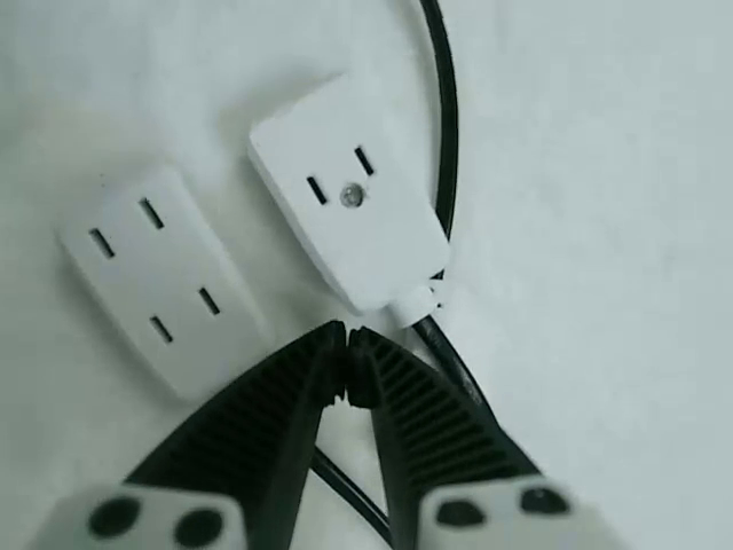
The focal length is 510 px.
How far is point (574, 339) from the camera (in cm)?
15.4
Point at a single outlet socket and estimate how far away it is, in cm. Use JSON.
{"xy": [349, 224], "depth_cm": 12.9}
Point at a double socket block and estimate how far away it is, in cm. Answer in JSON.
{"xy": [162, 276], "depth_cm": 13.0}
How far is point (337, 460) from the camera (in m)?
0.15
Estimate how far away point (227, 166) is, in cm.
14.0
